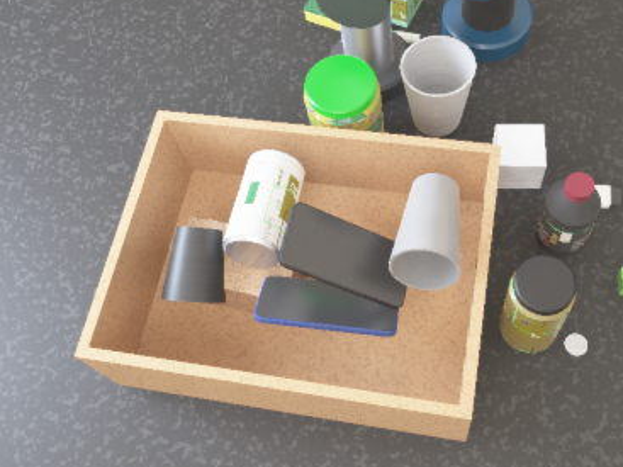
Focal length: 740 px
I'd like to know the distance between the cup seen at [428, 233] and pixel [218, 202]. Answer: 0.329 m
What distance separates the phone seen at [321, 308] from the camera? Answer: 0.766 m
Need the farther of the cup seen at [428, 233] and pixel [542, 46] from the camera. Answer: pixel [542, 46]
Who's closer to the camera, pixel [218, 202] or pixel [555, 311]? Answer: pixel [555, 311]
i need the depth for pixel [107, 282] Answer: 0.790 m
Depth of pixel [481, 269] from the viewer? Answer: 0.736 m
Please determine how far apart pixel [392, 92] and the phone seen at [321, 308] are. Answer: 0.344 m
